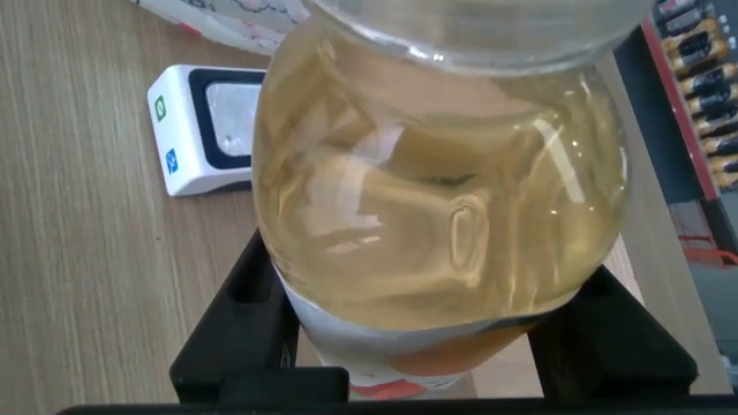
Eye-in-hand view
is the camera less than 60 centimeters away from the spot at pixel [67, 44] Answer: yes
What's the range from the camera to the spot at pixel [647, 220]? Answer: approximately 31.8 centimeters
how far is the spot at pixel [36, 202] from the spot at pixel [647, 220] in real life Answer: approximately 47.3 centimeters
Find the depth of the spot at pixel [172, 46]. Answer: approximately 35.4 centimeters
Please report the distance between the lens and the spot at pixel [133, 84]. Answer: approximately 32.2 centimeters
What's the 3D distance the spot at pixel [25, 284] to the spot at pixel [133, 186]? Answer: approximately 9.5 centimeters
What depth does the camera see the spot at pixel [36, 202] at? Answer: approximately 26.0 centimeters
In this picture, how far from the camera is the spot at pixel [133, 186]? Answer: approximately 30.2 centimeters
